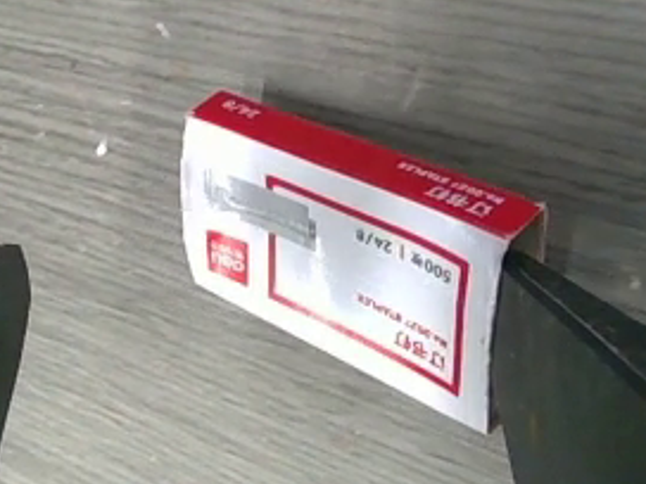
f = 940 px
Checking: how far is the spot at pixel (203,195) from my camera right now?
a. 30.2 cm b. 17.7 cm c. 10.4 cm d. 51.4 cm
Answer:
b. 17.7 cm
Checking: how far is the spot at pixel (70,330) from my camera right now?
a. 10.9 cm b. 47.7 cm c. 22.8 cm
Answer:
c. 22.8 cm
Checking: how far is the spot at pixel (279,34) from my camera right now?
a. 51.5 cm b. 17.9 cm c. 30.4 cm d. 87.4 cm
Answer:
b. 17.9 cm
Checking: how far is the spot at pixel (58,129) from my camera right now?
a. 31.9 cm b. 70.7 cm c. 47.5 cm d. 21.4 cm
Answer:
d. 21.4 cm
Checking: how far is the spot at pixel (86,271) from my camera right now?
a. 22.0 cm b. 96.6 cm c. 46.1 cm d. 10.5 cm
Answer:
a. 22.0 cm
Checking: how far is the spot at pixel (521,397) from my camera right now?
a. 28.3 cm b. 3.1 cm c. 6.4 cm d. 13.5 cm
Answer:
d. 13.5 cm
